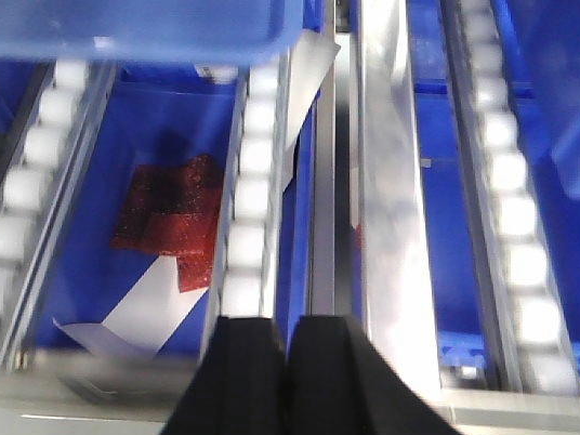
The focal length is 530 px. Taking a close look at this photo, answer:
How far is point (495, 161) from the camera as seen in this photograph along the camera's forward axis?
354 millimetres

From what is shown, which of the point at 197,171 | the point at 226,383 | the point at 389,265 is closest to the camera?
the point at 226,383

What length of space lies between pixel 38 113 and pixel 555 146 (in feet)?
1.182

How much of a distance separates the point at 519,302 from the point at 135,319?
653 millimetres

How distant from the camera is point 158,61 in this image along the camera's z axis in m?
0.366

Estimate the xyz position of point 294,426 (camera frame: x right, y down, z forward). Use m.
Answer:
(0.001, 0.033, 0.085)

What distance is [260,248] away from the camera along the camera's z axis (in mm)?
316

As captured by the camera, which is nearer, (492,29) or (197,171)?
(492,29)

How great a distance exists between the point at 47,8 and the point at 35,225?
0.526 feet

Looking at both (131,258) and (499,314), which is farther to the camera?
(131,258)

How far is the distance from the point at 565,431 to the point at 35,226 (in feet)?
1.031

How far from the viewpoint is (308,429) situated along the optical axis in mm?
85

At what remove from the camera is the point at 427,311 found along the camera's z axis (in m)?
0.294

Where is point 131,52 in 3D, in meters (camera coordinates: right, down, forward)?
(-0.108, -0.112, 0.362)

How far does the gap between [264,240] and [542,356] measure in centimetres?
16.3

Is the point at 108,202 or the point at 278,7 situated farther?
the point at 108,202

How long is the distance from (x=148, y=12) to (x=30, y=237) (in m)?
0.175

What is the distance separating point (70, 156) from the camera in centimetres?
36.5

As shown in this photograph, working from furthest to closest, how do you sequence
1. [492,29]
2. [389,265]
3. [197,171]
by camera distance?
[197,171] > [492,29] > [389,265]

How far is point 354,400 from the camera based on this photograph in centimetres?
8.9

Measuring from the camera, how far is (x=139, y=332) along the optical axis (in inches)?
32.33

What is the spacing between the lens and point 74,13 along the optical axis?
374 millimetres

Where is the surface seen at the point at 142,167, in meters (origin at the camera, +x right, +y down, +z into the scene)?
(-0.248, -0.085, 0.895)
